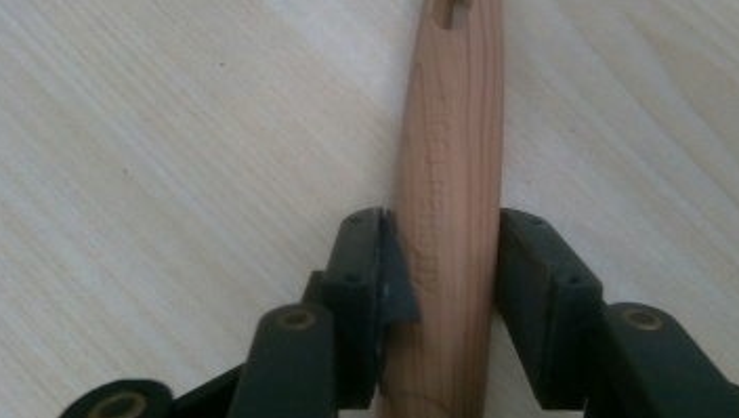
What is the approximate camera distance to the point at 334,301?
0.233 feet

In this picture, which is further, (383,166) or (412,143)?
(383,166)

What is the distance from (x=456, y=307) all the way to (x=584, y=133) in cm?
6.5

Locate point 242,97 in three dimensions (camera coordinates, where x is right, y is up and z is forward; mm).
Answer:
(-33, 29, 122)

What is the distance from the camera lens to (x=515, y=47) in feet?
0.387

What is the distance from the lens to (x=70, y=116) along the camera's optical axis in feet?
0.408

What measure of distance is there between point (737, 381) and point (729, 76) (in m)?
0.078

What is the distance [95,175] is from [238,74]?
45 mm

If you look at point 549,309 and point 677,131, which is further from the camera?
point 677,131

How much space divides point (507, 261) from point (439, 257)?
0.048 feet

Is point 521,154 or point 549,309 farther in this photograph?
point 521,154

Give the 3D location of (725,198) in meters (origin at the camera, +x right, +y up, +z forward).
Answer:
(0.092, 0.003, 0.111)

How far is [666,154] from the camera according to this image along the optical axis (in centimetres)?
11.3

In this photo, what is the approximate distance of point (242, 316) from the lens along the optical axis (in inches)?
4.60

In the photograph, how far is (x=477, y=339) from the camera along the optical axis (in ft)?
0.269

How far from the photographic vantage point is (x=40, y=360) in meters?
0.120

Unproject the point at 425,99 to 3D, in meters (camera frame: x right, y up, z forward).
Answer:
(0.011, 0.021, 0.086)

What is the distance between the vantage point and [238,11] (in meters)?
0.124

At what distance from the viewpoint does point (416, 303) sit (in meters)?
0.081

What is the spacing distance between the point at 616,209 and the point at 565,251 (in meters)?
0.048

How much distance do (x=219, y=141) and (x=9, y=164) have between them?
2.17 inches
